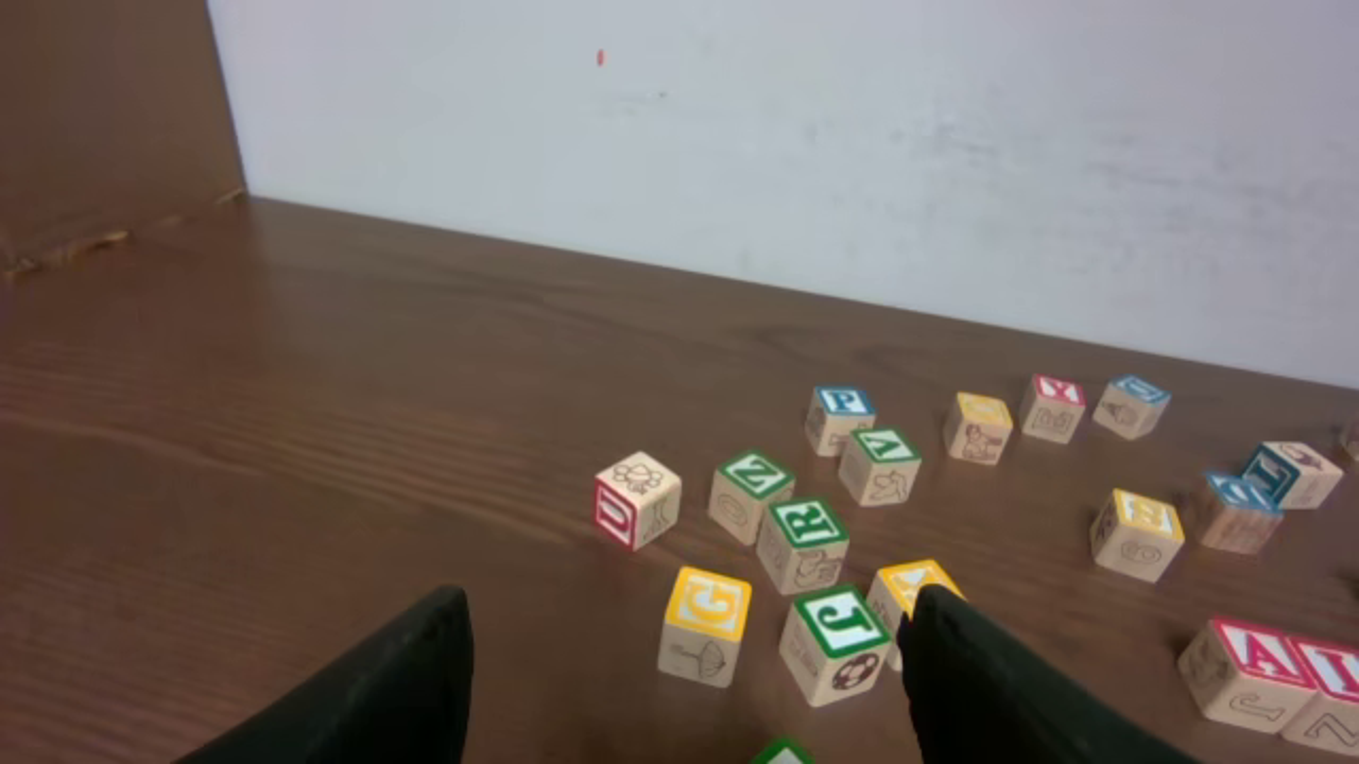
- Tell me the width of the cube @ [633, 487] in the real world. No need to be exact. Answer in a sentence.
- A grasp on the cube @ [633, 487] requires a jaw opening of about 41 millimetres.
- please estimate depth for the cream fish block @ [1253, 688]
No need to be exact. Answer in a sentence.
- The camera is separated from the cream fish block @ [1253, 688] by 269 millimetres.
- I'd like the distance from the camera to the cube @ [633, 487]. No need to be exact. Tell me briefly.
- The scene depth at the cube @ [633, 487] is 318 millimetres.
